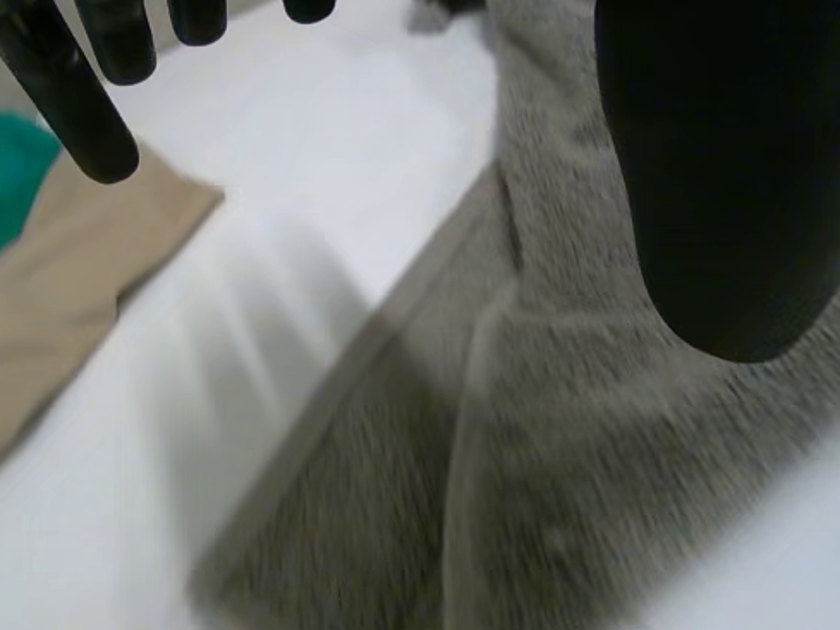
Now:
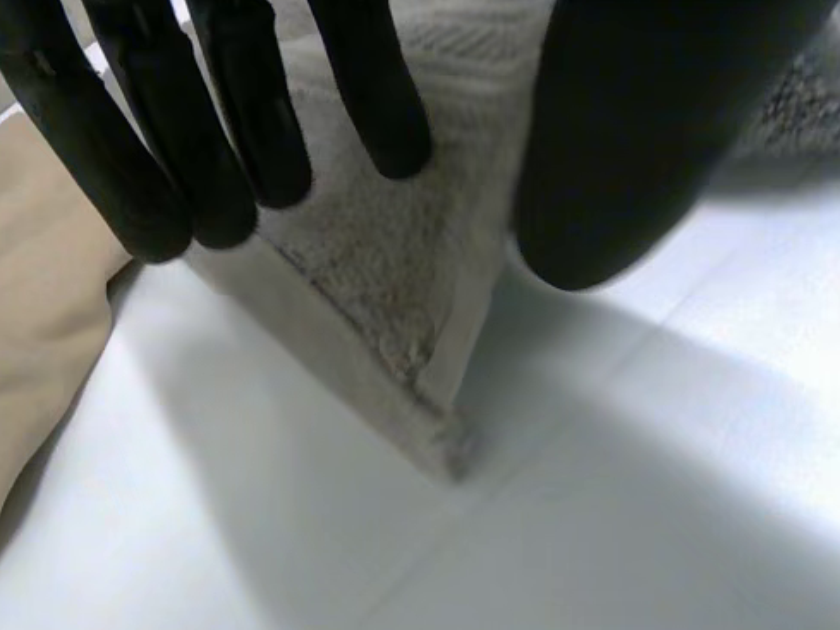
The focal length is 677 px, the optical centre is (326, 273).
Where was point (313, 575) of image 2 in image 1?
[179, 514]
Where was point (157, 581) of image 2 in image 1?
[97, 496]
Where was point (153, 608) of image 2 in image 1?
[91, 510]
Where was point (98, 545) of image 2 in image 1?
[70, 467]
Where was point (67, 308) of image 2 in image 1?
[88, 307]
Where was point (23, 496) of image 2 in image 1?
[33, 426]
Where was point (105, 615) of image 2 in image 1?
[64, 507]
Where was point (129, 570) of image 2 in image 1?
[84, 486]
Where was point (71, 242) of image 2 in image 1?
[101, 261]
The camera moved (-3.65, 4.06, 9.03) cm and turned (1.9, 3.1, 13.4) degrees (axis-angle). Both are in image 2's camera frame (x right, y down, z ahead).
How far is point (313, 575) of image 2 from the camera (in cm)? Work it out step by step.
Same point in image 1: (179, 514)
Lens distortion: small
Without the rotation = (179, 514) rotated by (-1.9, -3.1, -13.4) degrees = (203, 575)
Shift in x = 203 - 313 = -110 px
Pixels from centre = 203 - 326 = -123 px
Depth = (focal length * move right - pixels from centre * move ahead) / shift = (677 * (-3.65) - (-123) * 9.03) / (-110) = (-2471.05 - (-1110.69)) / (-110) = -1360.36 / (-110) = 12.4 cm
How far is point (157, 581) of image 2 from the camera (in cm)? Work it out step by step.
Same point in image 1: (97, 496)
Lens distortion: small
Without the rotation = (97, 496) rotated by (-1.9, -3.1, -13.4) degrees = (115, 578)
Shift in x = 115 - 157 = -42 px
Pixels from centre = 115 - 326 = -211 px
Depth = (focal length * move right - pixels from centre * move ahead) / shift = (677 * (-3.65) - (-211) * 9.03) / (-42) = (-2471.05 - (-1905.33)) / (-42) = -565.72 / (-42) = 13.5 cm
